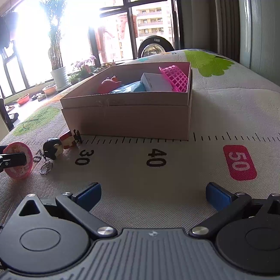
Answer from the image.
closer to camera (pixel [252, 107] vs pixel [38, 196]) - Pixel [38, 196]
more distant: pixel [107, 34] or the mat seen at [237, 112] - Pixel [107, 34]
the pink basket seen at [176, 78] depth value - 27.2 centimeters
sensor-to-white box seen at [155, 83] distance - 26.1 centimeters
camera depth of pixel [97, 101] - 20.8 centimeters
